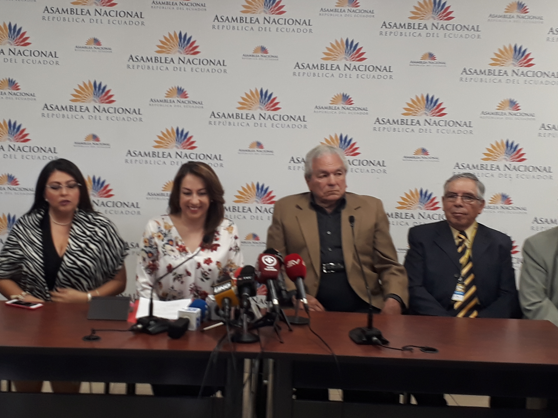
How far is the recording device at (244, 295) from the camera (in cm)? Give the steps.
Edges: (245, 265), (245, 343)
Actual span across the view ≈ 27.6 cm
Apparent span = 343 − 265 = 78 px
Focal length ≈ 510 px
Distance = focal length × actual span ÷ apparent span = 510 × 27.6 ÷ 78 = 180.5 cm
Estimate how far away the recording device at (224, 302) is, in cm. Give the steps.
Edges: (225, 281), (227, 319)
Actual span across the view ≈ 13.3 cm
Apparent span = √((227 − 225)² + (319 − 281)²) = 38 px
Distance = focal length × actual span ÷ apparent span = 510 × 13.3 ÷ 38 = 178.5 cm
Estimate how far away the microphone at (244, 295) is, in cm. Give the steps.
Edges: (245, 265), (245, 343)
Actual span across the view ≈ 27.7 cm
Apparent span = 343 − 265 = 78 px
Distance = focal length × actual span ÷ apparent span = 510 × 27.7 ÷ 78 = 181.1 cm
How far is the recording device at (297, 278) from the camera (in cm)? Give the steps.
Edges: (294, 253), (299, 324)
Actual span across the view ≈ 27.7 cm
Apparent span = √((299 − 294)² + (324 − 253)²) = 71 px
Distance = focal length × actual span ÷ apparent span = 510 × 27.7 ÷ 71 = 199.0 cm
